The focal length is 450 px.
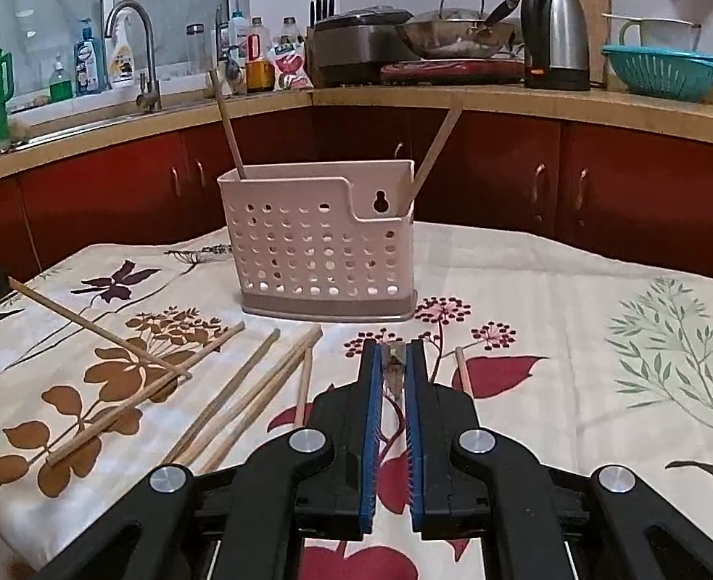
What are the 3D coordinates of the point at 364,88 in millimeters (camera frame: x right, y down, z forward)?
(13, -467, 972)

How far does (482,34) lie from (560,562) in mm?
1135

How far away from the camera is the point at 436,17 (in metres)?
0.94

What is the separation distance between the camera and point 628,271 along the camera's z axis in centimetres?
48.6

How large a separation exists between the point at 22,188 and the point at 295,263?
0.74 meters

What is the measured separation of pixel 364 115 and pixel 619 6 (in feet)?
2.56

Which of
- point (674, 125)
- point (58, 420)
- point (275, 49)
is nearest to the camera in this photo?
point (58, 420)

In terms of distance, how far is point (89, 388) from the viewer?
1.182 ft

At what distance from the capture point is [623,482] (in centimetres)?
6.5

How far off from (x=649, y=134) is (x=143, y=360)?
729 mm

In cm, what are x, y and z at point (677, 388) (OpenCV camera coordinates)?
(26.0, 9.0, 29.3)

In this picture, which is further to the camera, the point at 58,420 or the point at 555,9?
the point at 555,9

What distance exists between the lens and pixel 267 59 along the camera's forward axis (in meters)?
1.35

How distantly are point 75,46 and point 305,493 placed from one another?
1631 mm

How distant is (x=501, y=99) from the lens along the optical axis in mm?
708

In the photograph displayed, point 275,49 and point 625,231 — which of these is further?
point 275,49

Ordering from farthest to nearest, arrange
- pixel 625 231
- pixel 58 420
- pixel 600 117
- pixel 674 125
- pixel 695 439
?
pixel 625 231
pixel 600 117
pixel 674 125
pixel 58 420
pixel 695 439

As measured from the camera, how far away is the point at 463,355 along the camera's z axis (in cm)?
37.3

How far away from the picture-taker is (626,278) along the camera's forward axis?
465 millimetres

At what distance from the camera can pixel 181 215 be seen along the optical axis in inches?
39.37

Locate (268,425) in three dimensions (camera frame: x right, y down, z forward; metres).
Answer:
(-0.067, 0.102, 0.322)

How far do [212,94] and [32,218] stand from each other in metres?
0.91

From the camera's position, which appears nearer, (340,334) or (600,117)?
(340,334)
